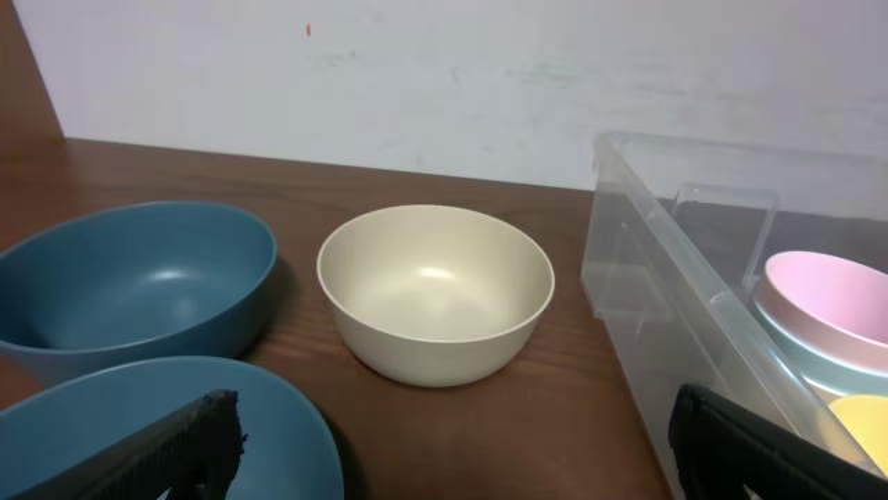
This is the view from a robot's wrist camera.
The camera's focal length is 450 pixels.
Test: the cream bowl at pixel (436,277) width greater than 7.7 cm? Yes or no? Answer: Yes
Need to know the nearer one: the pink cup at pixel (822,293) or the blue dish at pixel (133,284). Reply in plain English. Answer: In the depth comparison of the pink cup at pixel (822,293) and the blue dish at pixel (133,284), the closer one is the pink cup.
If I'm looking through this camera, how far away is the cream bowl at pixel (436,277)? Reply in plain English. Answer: Along the camera's viewing axis, the cream bowl at pixel (436,277) is 40.0 cm out.
